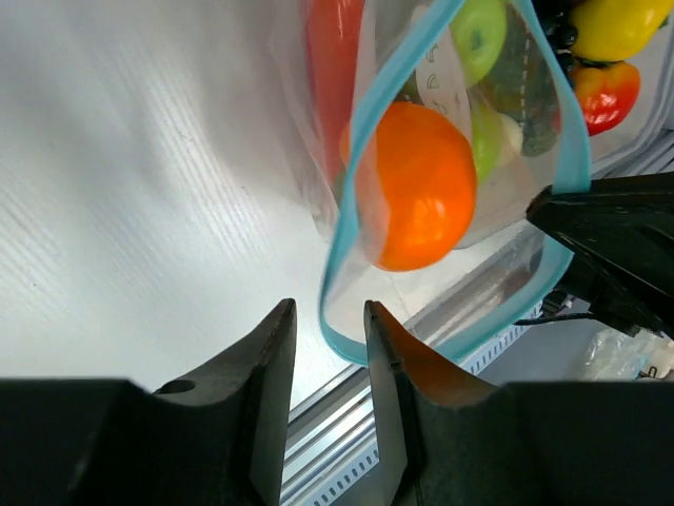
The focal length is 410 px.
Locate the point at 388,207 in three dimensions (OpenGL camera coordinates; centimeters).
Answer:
(2.1, 2.2, -17.9)

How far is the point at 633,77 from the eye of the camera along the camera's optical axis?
364 millimetres

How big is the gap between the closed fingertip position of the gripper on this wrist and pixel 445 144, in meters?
0.09

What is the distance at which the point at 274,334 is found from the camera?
0.11 m

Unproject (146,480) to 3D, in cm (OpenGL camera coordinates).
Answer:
(-2.2, -2.6, -4.7)

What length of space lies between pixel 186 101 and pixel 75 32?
2.38 inches

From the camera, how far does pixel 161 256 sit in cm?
26.7

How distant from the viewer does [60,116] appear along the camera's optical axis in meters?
0.21

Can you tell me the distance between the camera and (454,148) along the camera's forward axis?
0.598ft

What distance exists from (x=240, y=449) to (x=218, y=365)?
0.02 metres

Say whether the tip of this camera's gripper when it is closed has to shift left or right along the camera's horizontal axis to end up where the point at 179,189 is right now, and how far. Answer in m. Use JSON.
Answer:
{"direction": "left", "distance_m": 0.098}

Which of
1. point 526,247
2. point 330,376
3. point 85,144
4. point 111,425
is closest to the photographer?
point 111,425

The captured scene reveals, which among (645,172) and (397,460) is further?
(645,172)

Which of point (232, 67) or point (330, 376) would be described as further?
point (330, 376)

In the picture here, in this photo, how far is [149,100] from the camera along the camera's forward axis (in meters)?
0.23

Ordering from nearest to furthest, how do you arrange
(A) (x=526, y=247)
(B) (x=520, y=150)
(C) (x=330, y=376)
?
(B) (x=520, y=150)
(C) (x=330, y=376)
(A) (x=526, y=247)

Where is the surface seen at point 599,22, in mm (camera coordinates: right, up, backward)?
(211, 189, -328)

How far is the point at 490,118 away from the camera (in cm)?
29.9

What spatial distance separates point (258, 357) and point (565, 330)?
69.3cm

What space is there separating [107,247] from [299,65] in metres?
0.17

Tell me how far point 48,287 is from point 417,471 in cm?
24.7

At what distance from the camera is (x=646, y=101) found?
0.40 meters

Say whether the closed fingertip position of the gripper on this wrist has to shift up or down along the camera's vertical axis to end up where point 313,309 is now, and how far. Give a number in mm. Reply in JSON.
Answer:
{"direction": "down", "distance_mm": 26}

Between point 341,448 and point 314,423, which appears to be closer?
point 314,423

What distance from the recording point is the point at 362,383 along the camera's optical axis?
0.43 meters

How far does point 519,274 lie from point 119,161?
46.8 centimetres

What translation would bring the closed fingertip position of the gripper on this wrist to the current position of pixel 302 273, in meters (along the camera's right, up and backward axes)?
(-0.027, 0.006, -0.186)
